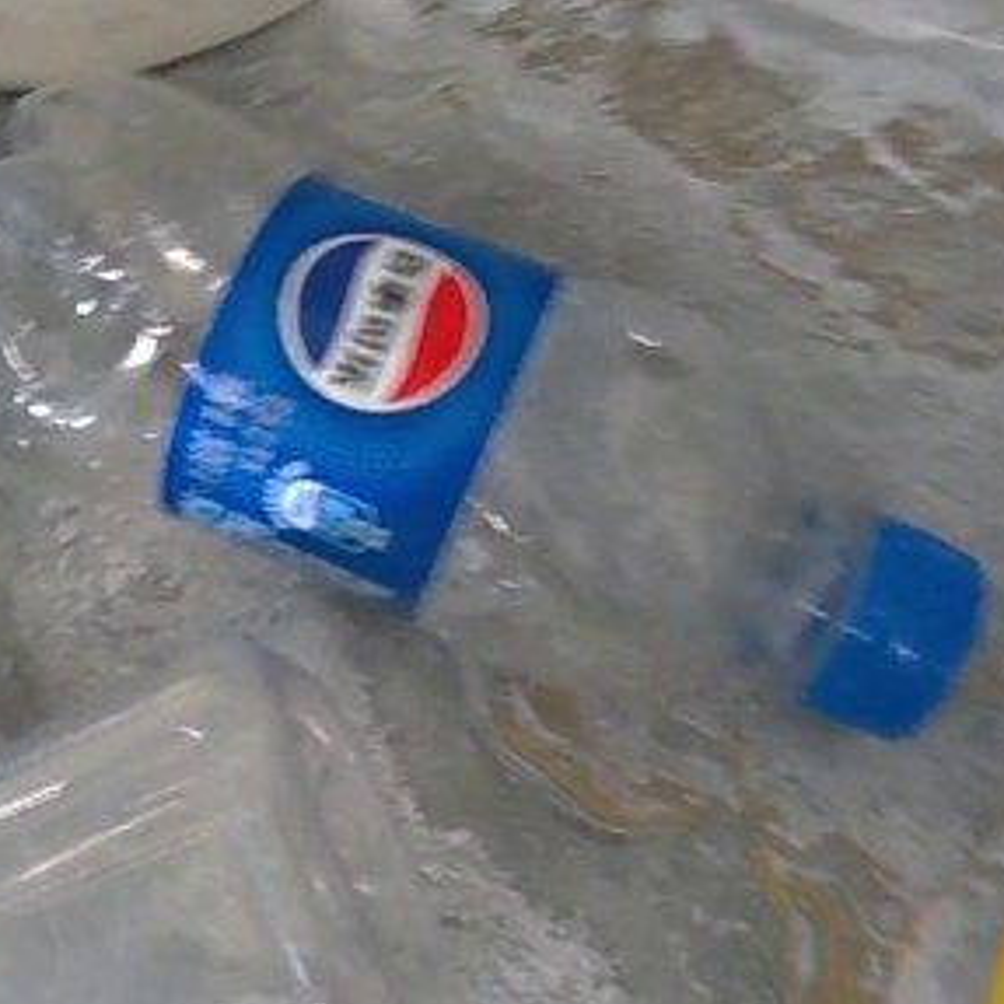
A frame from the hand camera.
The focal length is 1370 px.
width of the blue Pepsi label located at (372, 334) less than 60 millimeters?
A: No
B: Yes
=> B
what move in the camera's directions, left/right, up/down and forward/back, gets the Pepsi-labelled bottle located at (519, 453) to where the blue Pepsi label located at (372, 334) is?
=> Left: 19 millimeters; up: 16 millimeters; forward: 4 millimeters.
